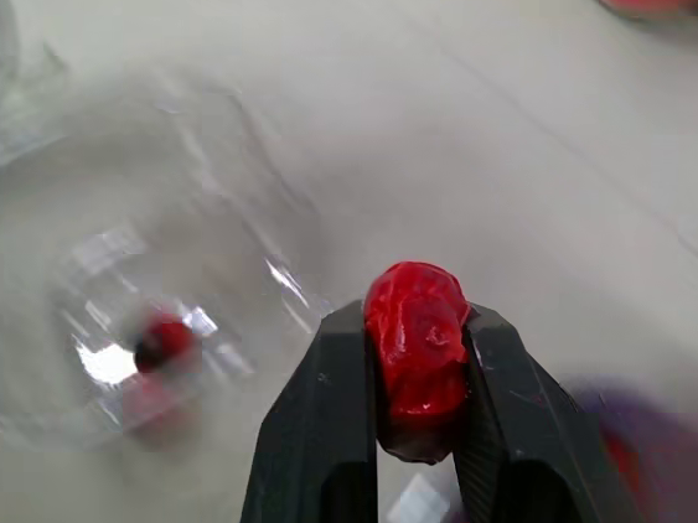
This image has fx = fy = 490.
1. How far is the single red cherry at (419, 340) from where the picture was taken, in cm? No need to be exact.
I'd say 7 centimeters.
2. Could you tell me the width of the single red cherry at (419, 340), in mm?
It measures about 13 millimeters.
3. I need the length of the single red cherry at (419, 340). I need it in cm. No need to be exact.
Looks like 3 centimeters.
